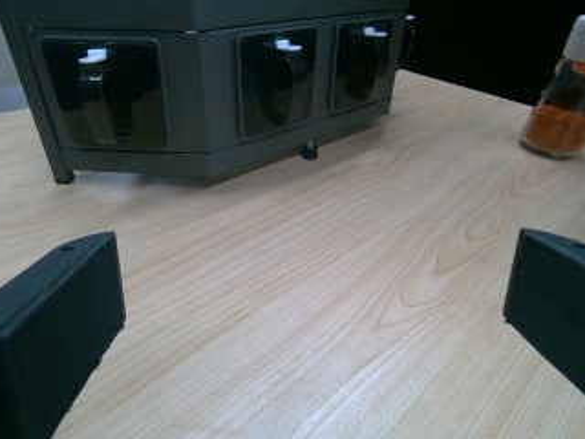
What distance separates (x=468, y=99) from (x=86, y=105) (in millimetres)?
689

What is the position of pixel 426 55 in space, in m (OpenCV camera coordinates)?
(0.372, -0.455, 1.122)

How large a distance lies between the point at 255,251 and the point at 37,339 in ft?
0.88

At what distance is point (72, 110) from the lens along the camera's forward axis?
0.33 metres

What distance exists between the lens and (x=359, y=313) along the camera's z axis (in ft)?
0.93

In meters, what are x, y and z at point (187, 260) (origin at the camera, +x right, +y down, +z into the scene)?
(-0.084, 0.033, 0.313)

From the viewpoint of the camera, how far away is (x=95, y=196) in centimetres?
37.9

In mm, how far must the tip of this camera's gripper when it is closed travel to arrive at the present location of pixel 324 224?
261

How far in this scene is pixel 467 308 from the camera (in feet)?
0.97

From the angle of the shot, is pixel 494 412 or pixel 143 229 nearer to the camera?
pixel 494 412

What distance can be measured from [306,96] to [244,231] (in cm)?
14.8

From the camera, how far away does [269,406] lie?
218mm

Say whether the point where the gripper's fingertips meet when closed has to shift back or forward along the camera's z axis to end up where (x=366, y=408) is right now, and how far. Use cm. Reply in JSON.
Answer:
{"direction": "forward", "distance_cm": 10.9}

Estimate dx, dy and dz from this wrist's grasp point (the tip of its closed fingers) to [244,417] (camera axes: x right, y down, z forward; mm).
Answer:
(-29, 99, 97)

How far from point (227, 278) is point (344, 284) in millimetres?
89

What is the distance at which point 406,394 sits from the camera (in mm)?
233

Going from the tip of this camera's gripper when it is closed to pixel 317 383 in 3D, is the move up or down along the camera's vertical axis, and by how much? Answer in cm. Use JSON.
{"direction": "down", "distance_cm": 8.8}

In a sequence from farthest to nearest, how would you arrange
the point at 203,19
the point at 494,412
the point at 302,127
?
1. the point at 302,127
2. the point at 203,19
3. the point at 494,412

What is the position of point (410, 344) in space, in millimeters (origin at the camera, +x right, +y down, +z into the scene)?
(77, 82, 264)

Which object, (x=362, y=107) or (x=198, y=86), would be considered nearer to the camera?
(x=198, y=86)

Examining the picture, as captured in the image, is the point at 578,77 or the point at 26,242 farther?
the point at 578,77

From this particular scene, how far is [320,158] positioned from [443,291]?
0.24 meters

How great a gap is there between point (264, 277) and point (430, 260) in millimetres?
142

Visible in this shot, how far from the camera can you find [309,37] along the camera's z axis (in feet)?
1.24

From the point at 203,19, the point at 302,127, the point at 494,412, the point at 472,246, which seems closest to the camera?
the point at 494,412

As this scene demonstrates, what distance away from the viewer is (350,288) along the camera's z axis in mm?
304

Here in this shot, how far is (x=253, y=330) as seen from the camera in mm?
261
